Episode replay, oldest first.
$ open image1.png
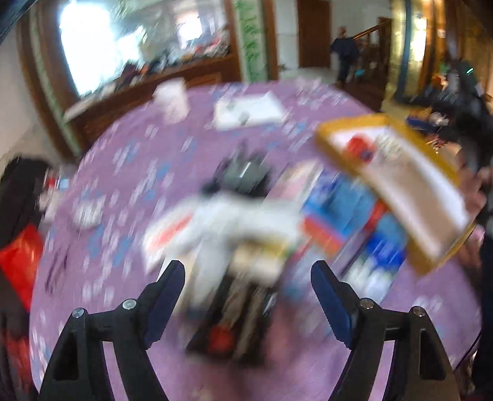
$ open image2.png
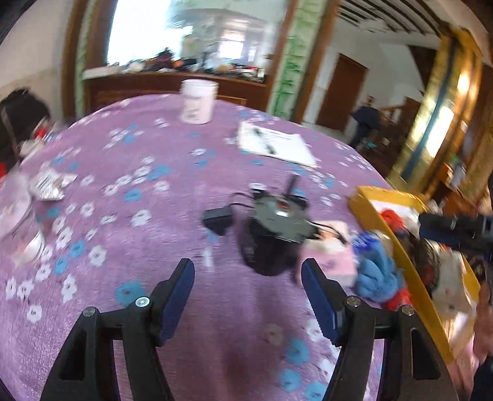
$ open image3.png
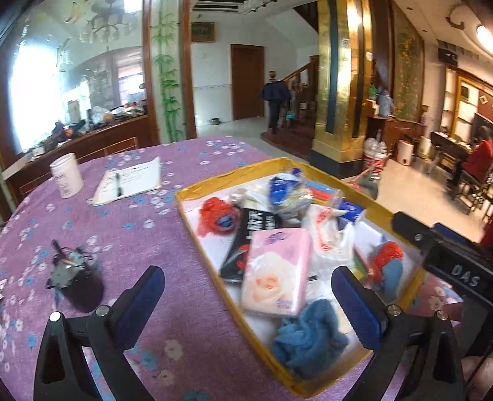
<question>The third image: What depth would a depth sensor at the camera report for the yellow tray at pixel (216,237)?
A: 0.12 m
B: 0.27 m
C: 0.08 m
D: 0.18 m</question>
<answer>B: 0.27 m</answer>
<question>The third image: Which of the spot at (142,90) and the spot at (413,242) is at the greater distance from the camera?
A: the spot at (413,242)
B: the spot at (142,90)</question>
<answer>B: the spot at (142,90)</answer>
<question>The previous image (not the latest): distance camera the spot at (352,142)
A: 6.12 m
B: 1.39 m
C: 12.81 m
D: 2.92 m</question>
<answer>D: 2.92 m</answer>
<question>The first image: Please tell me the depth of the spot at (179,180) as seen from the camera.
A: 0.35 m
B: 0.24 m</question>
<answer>A: 0.35 m</answer>
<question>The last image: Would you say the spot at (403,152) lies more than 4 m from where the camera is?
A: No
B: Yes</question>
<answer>A: No</answer>
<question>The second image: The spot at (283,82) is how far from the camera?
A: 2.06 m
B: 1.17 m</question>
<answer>B: 1.17 m</answer>
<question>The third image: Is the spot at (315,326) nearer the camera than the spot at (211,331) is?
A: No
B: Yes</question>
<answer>B: Yes</answer>
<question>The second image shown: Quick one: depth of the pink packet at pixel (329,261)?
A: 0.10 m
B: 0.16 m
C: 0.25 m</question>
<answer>B: 0.16 m</answer>
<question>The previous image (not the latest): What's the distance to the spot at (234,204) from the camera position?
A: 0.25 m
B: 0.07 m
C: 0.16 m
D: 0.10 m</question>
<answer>A: 0.25 m</answer>
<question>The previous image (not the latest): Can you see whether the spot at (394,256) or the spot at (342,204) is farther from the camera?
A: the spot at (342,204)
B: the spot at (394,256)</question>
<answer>A: the spot at (342,204)</answer>
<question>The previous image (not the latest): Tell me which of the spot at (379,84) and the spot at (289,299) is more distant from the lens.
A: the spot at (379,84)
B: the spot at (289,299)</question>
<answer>A: the spot at (379,84)</answer>
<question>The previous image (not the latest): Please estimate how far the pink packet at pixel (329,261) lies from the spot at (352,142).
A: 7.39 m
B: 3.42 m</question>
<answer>B: 3.42 m</answer>
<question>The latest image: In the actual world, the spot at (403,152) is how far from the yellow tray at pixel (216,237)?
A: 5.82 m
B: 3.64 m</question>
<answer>B: 3.64 m</answer>
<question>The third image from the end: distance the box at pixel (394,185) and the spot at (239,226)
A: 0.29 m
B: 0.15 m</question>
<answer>A: 0.29 m</answer>
